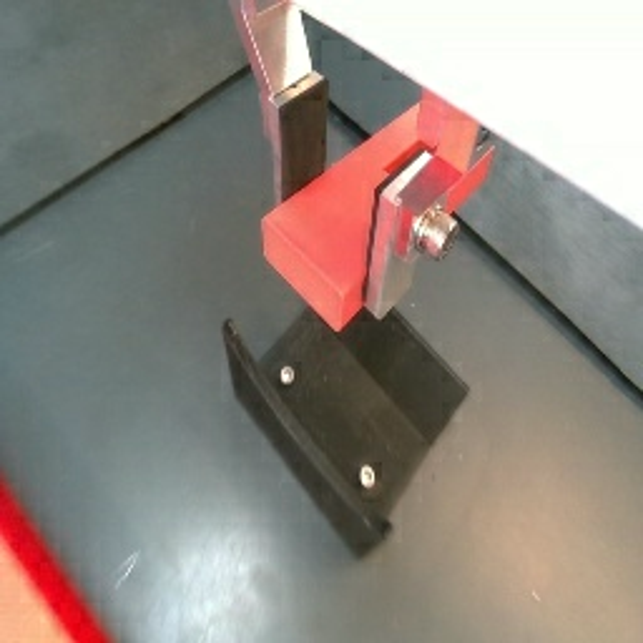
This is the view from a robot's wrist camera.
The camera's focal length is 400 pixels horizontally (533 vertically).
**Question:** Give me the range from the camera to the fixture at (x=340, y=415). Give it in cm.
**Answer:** 27.6 centimetres.

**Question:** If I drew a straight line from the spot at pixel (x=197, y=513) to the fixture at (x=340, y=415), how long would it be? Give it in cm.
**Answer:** 10.6 centimetres.

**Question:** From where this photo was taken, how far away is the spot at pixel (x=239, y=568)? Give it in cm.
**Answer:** 24.0 centimetres.

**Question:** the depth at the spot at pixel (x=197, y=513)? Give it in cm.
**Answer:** 25.1 centimetres.

